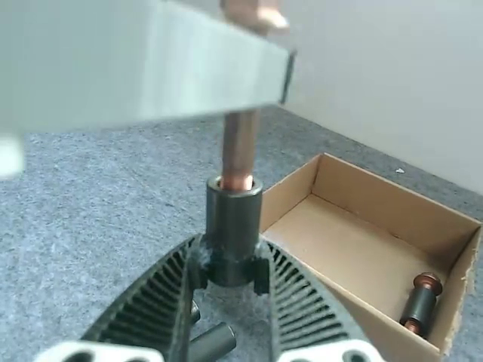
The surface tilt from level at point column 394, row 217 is 90 degrees.
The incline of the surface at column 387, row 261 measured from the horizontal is 2 degrees.
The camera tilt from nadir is 56 degrees.
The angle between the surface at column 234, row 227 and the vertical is 11 degrees.
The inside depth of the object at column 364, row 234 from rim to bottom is 5.0cm.
